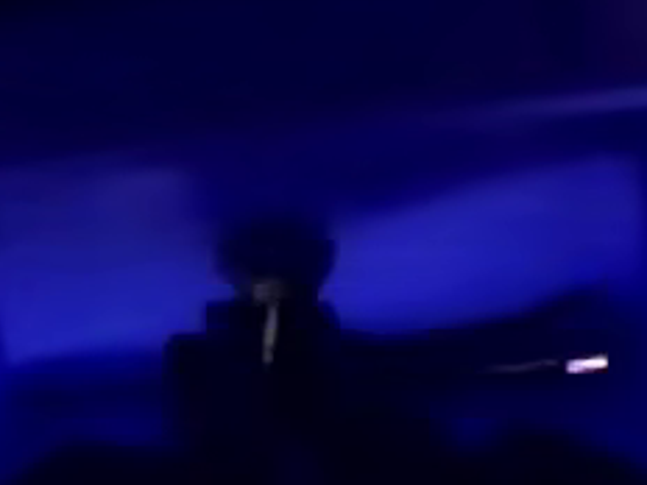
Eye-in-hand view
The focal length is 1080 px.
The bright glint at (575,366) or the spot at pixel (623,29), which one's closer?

The nearer one is the spot at pixel (623,29).

